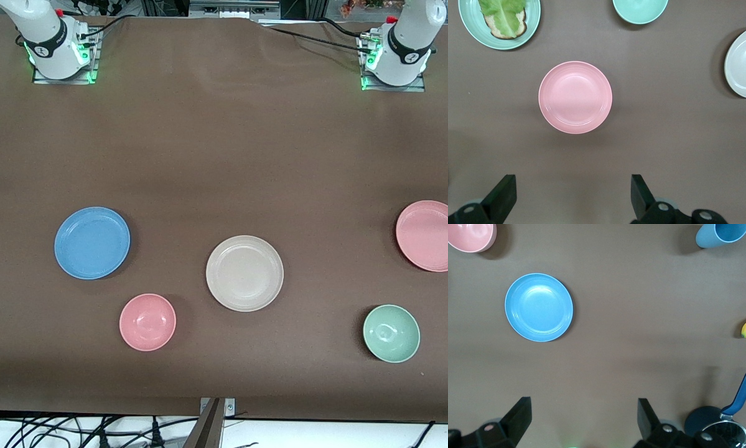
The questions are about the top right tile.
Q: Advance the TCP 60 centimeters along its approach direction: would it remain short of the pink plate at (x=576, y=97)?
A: No
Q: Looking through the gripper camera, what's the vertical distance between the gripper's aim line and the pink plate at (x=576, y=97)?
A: The pink plate at (x=576, y=97) is 5.1 centimeters up.
